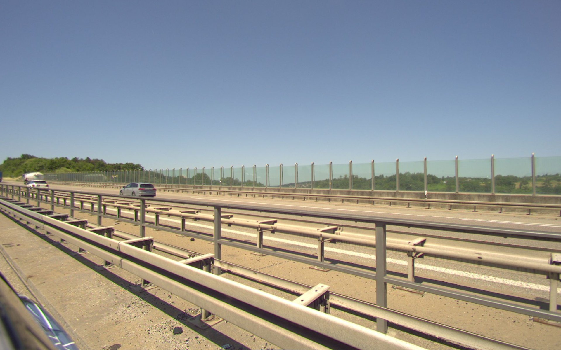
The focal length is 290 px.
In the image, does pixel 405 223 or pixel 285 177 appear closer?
pixel 405 223

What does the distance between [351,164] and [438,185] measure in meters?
6.88

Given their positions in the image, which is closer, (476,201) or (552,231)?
(552,231)

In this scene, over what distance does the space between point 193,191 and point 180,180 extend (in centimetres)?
589

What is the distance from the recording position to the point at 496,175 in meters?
18.6

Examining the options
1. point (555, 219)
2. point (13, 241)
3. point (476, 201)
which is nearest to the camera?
point (13, 241)

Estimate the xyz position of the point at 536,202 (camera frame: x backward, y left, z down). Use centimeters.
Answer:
(-1718, -1534, 162)

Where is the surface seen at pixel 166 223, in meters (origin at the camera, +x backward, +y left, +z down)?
(-10.30, 3.86, 1.71)

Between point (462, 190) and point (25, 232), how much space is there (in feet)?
74.7

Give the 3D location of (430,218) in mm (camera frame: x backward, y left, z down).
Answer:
(-14786, -7832, 2175)

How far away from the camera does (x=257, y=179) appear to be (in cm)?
3295

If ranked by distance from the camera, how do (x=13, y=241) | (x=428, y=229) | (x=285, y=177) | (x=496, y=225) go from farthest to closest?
(x=285, y=177)
(x=496, y=225)
(x=428, y=229)
(x=13, y=241)

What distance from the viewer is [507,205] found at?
17134mm

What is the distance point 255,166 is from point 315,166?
26.9 ft

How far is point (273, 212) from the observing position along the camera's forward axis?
16176 millimetres

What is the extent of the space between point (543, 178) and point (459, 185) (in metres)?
4.22

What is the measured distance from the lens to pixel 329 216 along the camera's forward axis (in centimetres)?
1470

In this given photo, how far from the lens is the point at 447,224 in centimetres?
1205

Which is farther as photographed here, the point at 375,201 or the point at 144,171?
the point at 144,171

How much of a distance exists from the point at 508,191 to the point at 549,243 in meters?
12.4

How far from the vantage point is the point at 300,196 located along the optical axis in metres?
27.1

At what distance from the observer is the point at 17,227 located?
8644 millimetres

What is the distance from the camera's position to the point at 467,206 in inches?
766
